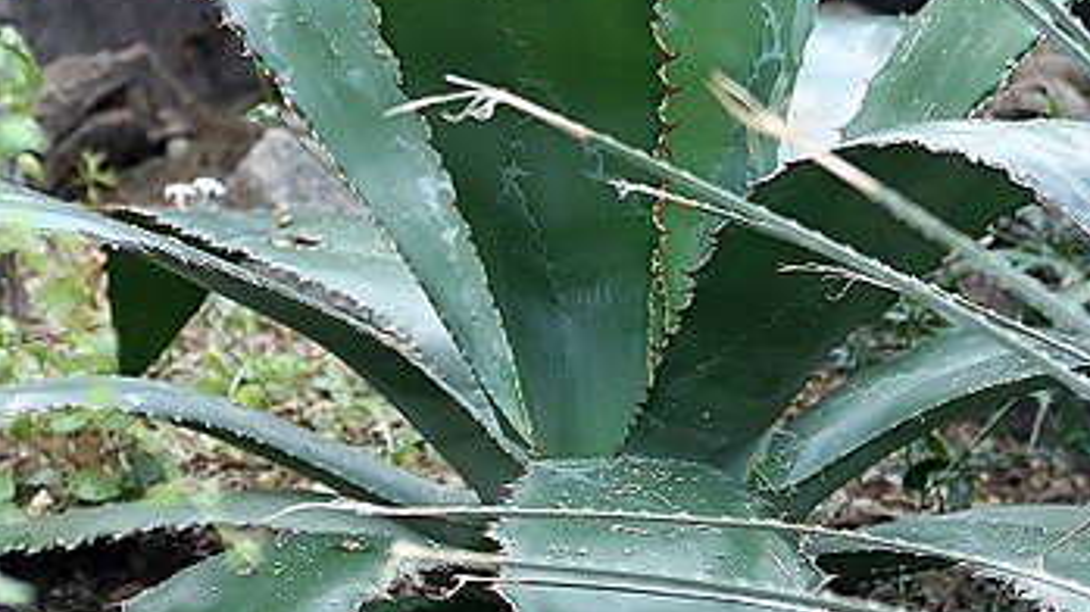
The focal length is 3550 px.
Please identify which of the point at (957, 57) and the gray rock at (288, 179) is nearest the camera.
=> That would be the point at (957, 57).
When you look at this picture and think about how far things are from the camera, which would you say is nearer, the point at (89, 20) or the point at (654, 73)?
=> The point at (654, 73) is the nearer one.
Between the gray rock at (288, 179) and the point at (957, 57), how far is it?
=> Looks like 99cm.
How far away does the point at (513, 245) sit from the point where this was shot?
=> Its depth is about 201cm.
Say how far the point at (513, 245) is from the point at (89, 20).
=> Just about 159cm.
